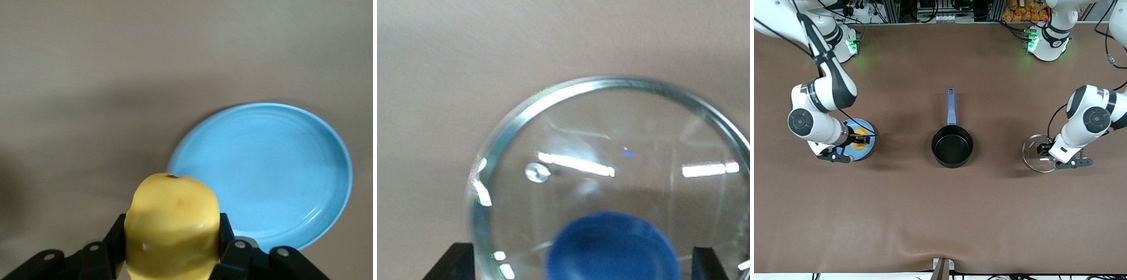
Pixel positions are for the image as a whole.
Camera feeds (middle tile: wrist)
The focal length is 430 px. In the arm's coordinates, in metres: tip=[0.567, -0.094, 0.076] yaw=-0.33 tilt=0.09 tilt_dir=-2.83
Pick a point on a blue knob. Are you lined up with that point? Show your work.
Blue knob: at (614, 268)
Going straight down, the gripper lands at: (591, 245)
Gap right in the picture ≈ 0.010 m
Gap up in the picture ≈ -0.011 m
Picture right, in the arm's axes = (cos(yaw), sin(yaw)) = (cos(-0.33), sin(-0.33)) = (0.946, -0.324)
Picture up, in the arm's axes = (-sin(yaw), cos(yaw)) = (0.324, 0.946)
Move = gap right * picture right + gap up * picture up = 0.010 * (0.946, -0.324) + (-0.011) * (0.324, 0.946) = (0.006, -0.014) m
Goal = tip + move = (0.567, -0.094) + (0.006, -0.014) = (0.573, -0.108) m
Distance to move = sqrt(0.006^2 + (-0.014)^2) = 0.015 m
Lined up (within 0.02 m)? 0.015 < 0.02, so yes
